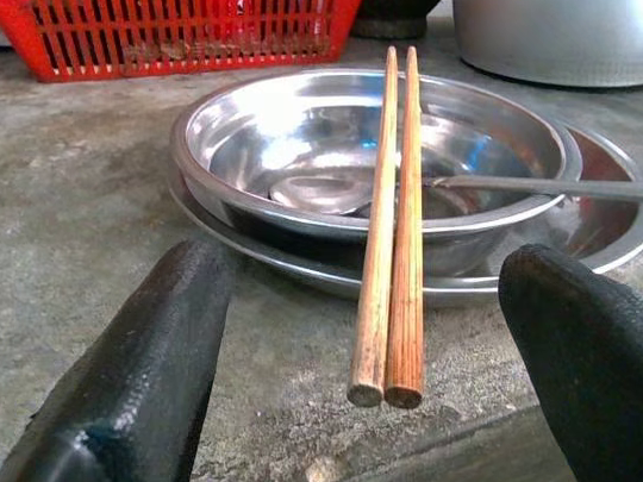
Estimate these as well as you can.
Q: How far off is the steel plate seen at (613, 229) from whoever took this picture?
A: 16.5 centimetres
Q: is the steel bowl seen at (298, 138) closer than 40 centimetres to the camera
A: yes
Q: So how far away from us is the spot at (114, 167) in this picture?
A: 24.9 centimetres
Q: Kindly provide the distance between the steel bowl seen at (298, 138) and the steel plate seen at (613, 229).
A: 13.4 centimetres
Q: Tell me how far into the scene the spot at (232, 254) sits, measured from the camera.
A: 18.8 centimetres
